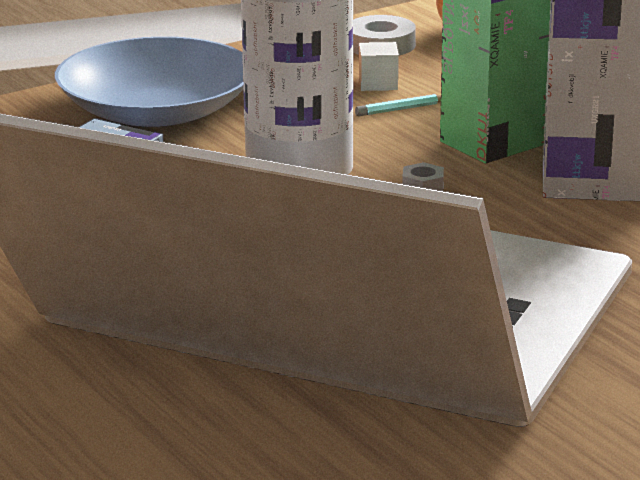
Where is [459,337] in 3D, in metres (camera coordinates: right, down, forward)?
(0.082, 0.058, 1.107)

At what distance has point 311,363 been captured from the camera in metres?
1.204

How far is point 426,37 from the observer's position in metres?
1.810

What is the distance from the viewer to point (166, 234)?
113.6 cm

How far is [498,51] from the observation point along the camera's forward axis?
1498 mm

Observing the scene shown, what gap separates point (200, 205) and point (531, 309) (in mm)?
294

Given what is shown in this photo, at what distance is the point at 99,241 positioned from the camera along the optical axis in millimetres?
1175

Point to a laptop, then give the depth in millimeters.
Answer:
[296, 270], 1114 millimeters

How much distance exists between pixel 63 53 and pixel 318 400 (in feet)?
6.799

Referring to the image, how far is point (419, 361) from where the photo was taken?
1149 mm

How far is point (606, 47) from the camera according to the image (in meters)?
1.415

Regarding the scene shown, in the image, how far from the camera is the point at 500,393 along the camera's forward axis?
1.144 metres

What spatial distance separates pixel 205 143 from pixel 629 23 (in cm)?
38.1

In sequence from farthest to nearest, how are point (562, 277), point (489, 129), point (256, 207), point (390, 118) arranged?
point (390, 118), point (489, 129), point (562, 277), point (256, 207)

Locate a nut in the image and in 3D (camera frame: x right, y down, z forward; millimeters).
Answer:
[424, 176], at (83, -51, 1494)

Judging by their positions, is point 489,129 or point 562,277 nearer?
point 562,277

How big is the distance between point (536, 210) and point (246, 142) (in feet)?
0.792

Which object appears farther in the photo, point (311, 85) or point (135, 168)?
point (311, 85)

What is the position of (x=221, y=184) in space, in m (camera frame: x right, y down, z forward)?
(-0.056, -0.032, 1.065)
